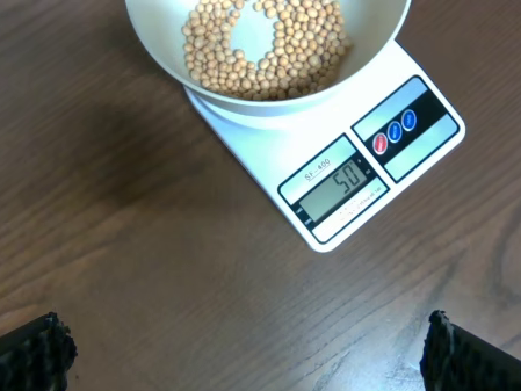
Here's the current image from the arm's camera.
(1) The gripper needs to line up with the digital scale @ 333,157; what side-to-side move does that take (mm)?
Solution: 63 millimeters to the right, roughly.
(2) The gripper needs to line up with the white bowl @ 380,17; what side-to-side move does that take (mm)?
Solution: 82 millimeters to the right, roughly.
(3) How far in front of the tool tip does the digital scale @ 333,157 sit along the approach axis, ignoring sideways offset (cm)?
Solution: It's 20.4 centimeters.
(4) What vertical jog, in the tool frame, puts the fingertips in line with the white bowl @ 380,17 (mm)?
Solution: You'd move 76 millimeters up.
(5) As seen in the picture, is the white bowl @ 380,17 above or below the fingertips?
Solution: In the picture, the white bowl @ 380,17 is above the fingertips.
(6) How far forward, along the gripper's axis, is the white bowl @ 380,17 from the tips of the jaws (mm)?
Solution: Something like 194 millimeters.
